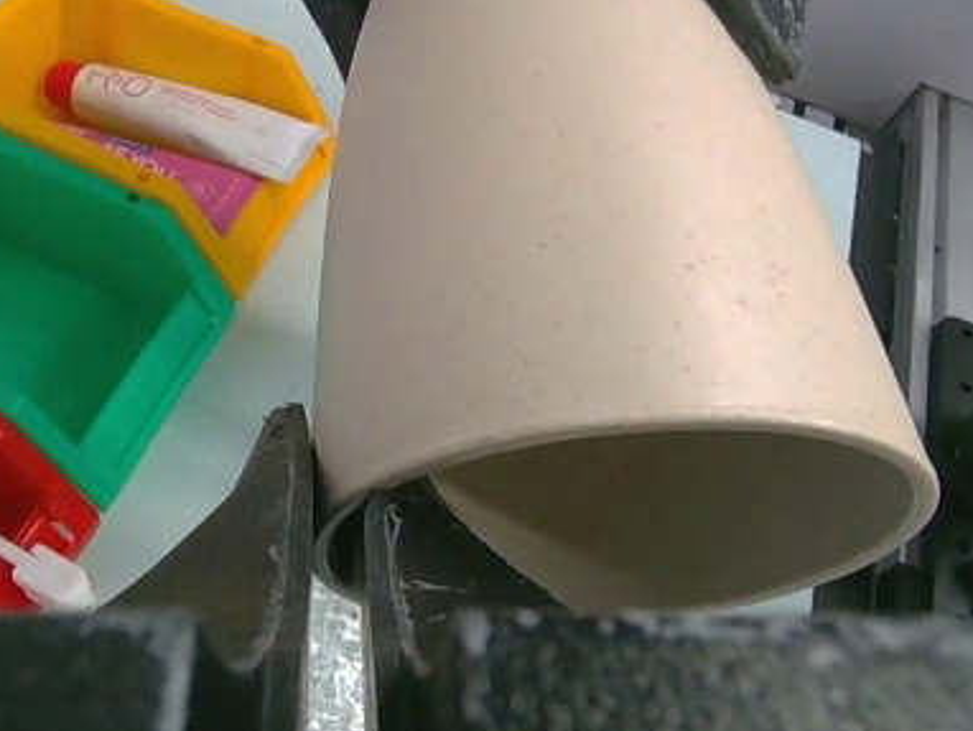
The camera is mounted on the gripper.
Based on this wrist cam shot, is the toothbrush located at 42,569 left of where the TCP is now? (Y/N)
Y
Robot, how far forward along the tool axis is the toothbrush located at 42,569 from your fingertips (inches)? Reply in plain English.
About 3.2 in along the axis.
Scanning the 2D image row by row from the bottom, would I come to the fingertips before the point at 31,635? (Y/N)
N.
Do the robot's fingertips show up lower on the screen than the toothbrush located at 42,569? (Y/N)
N.
